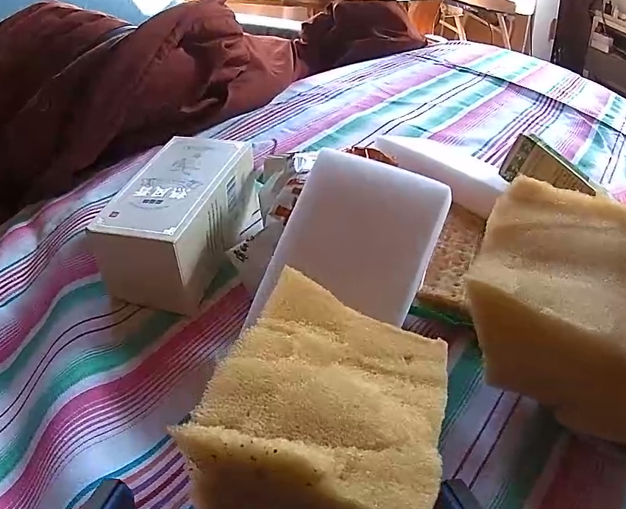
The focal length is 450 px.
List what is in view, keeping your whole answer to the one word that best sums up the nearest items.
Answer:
Sponges
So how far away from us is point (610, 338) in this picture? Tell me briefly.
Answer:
Looking through the camera, point (610, 338) is about 0.116 meters away.
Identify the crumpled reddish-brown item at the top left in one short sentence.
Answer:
It is a bunched-up piece of fabric, like a blanket.
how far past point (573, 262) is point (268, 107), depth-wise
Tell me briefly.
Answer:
From the camera, point (268, 107) is more distant than point (573, 262) by 0.268 meters.
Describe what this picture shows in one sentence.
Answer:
Yellow sponges, white foam-like blocks, a pale box and some packages sit on a striped cloth, with a crumpled reddish-brown fabric behind them.
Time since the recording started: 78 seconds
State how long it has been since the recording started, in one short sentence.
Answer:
It has been 78 seconds since the recording started.
